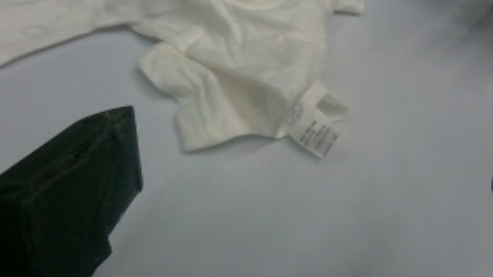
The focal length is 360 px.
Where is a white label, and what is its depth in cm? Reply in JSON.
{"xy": [313, 130], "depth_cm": 19.8}
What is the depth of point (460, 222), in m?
0.18
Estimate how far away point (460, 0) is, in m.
0.35
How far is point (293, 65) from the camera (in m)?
0.20
